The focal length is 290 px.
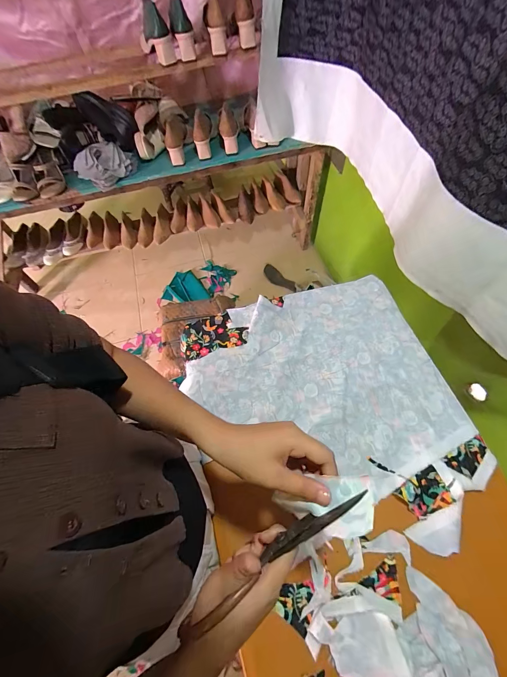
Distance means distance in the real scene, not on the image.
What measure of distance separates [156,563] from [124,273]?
1.597 m

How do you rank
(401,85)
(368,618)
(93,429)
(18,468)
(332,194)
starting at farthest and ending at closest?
(332,194) → (401,85) → (368,618) → (93,429) → (18,468)

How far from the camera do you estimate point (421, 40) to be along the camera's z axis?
2.102 feet

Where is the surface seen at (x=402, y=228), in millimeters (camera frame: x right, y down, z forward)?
(410, -302, 797)

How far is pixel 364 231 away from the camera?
1221 mm

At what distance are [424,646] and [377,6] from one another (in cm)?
129.3

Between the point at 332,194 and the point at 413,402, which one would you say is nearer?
the point at 413,402

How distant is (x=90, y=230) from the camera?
1401mm

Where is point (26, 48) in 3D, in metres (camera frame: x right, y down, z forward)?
(-0.779, -0.992, 0.995)

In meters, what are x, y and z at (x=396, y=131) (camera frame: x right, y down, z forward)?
(0.391, -0.564, 0.792)

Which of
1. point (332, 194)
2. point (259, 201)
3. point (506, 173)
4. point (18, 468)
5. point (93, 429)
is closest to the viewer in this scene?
point (18, 468)

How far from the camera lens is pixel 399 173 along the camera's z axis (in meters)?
0.795

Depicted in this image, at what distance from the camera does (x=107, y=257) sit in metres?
1.627

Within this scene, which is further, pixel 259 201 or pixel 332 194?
pixel 259 201

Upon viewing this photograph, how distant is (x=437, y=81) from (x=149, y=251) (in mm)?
1401

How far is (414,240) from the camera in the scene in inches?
29.84

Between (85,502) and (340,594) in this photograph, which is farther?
(340,594)

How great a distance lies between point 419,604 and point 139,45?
1.535 m

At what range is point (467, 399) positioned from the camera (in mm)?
843

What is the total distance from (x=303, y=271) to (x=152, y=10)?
1111 mm

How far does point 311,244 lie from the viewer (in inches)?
60.73

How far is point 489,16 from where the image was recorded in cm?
48.2

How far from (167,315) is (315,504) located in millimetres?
1028
